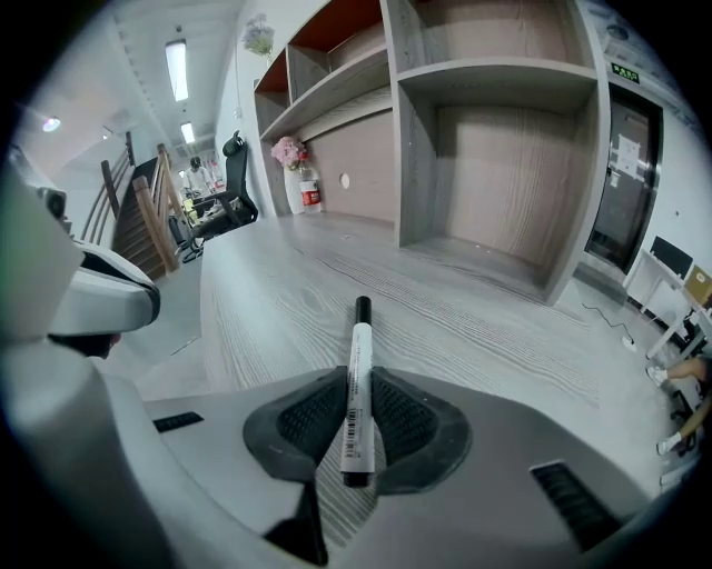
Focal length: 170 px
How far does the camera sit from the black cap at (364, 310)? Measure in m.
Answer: Roughly 0.150 m from the viewpoint.
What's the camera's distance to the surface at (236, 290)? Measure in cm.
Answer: About 22.1 cm from the camera.
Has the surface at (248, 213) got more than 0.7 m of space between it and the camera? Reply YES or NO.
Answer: YES
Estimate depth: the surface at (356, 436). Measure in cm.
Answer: Roughly 8.1 cm.
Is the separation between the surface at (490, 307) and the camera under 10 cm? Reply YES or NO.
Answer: NO
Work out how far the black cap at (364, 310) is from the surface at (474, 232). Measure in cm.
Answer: About 29.3 cm.
